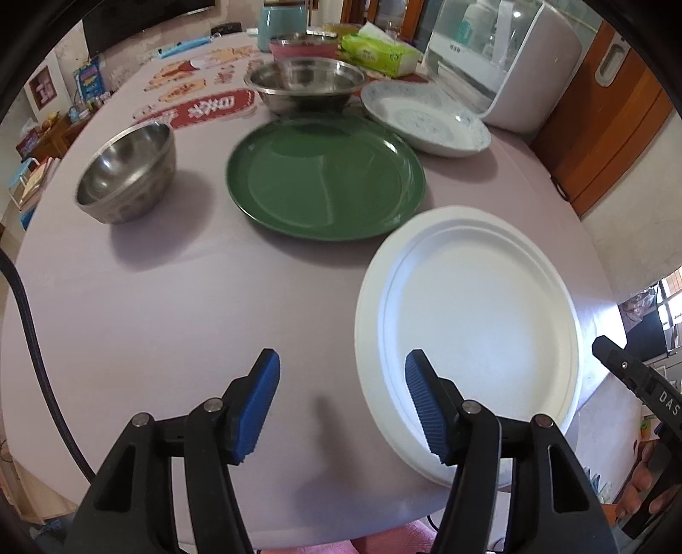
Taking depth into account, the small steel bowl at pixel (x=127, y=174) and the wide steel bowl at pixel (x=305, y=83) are 25.9 centimeters apart.
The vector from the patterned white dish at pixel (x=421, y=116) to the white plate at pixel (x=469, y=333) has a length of 29.0 centimeters.
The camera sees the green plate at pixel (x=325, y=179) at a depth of 21.6 centimeters.
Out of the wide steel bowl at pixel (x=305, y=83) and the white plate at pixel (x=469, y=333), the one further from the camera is the wide steel bowl.
